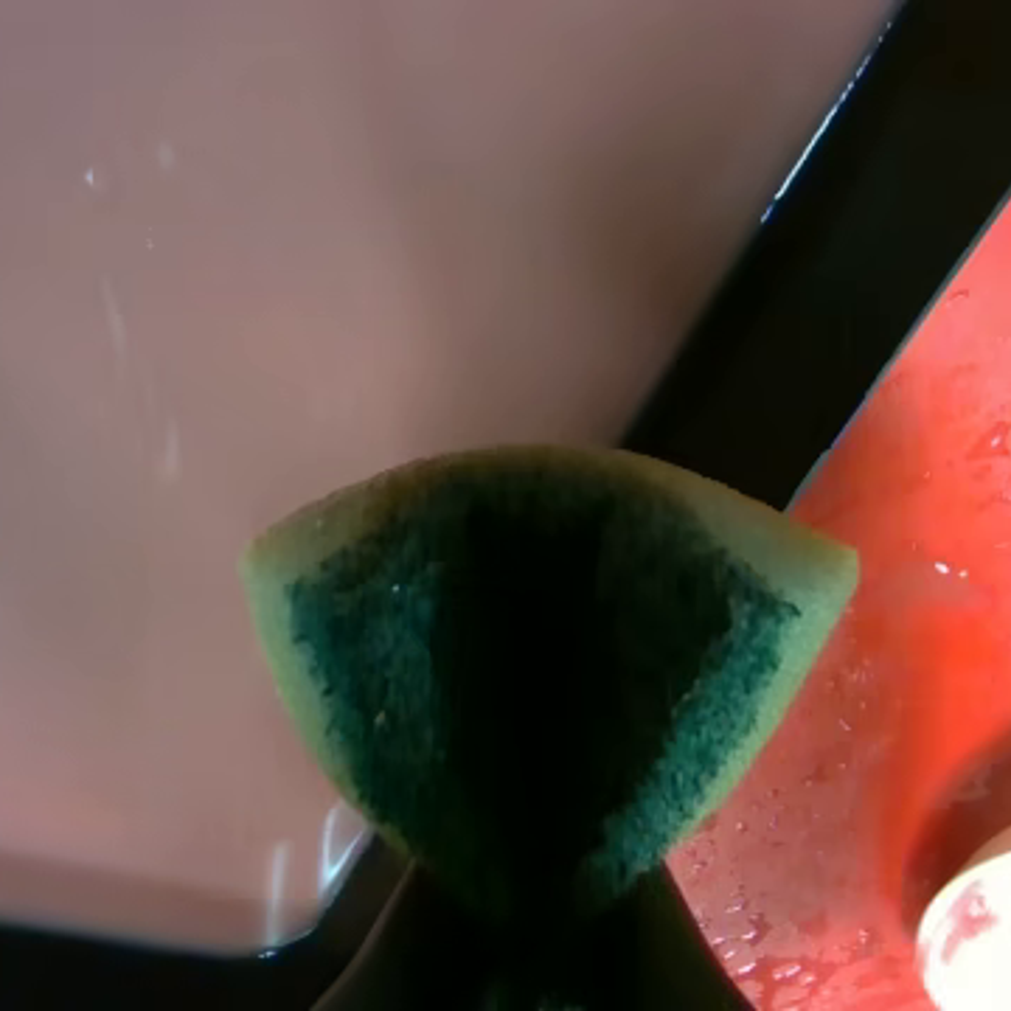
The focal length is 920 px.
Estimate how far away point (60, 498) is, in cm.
14.4
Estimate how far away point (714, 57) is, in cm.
13.7
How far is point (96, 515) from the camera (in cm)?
14.6
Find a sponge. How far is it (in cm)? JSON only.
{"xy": [546, 616], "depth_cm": 7.5}
